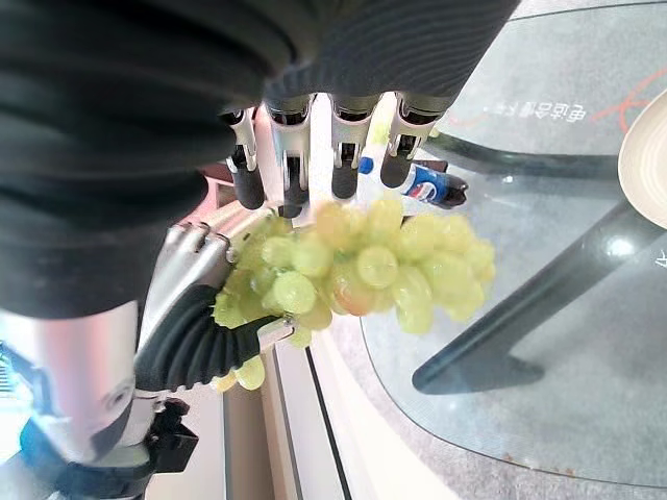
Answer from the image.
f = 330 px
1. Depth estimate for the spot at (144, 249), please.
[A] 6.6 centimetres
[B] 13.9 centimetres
A
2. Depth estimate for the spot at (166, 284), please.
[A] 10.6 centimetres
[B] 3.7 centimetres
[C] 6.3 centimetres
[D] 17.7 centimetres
D
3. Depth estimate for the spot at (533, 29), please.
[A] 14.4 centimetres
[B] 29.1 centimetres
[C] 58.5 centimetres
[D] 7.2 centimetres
C
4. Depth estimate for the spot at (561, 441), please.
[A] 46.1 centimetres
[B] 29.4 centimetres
A
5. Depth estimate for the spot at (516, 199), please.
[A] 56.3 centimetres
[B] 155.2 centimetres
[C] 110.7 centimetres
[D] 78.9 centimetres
A
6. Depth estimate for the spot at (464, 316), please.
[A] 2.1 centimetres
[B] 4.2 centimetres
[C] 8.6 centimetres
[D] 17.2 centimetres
D
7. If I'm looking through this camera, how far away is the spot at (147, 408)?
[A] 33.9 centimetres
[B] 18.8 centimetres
B
